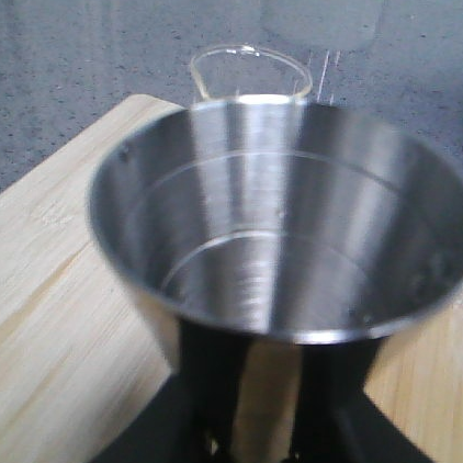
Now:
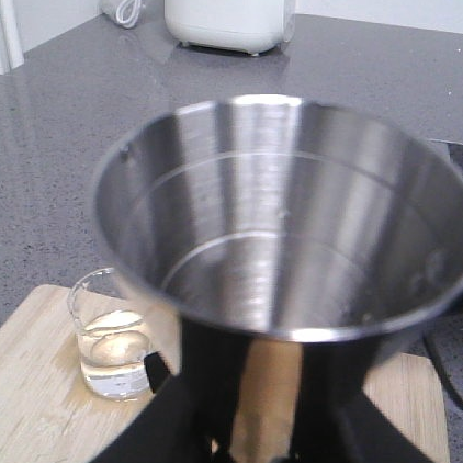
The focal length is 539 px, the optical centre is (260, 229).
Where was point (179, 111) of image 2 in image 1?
moved
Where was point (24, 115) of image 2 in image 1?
out of view
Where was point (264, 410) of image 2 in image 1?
moved
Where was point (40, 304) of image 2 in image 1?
[136, 111]
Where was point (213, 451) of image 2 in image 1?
moved
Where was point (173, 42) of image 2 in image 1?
out of view
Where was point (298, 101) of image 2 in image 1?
moved
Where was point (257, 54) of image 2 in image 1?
out of view
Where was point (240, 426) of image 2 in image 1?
moved
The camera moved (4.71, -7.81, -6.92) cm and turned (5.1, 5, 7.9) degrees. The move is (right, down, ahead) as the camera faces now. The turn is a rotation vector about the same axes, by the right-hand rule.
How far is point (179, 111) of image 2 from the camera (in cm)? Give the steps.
Same point in image 1: it moved, so can't triangulate
Depth by eye ≈ 8.7 cm
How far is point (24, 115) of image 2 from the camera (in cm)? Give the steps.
Same point in image 1: out of view, so can't triangulate
Depth by eye ≈ 65.7 cm
